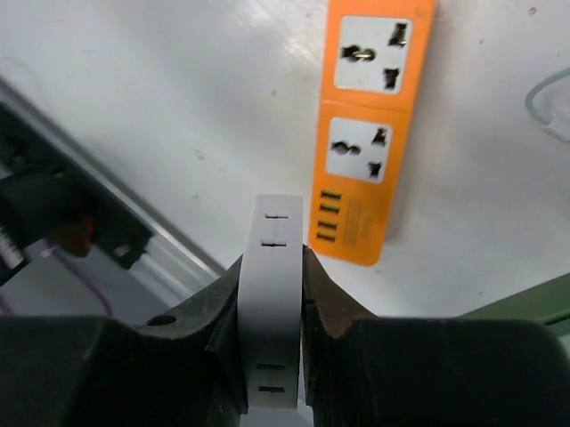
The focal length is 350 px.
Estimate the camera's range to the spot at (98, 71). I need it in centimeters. 27.7 centimeters
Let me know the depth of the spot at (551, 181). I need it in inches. 7.6 inches
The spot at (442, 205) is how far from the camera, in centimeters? 22.2 centimeters
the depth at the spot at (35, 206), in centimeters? 30.0 centimeters
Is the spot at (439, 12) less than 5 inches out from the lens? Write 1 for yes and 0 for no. 0
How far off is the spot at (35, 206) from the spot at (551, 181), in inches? 15.1 inches
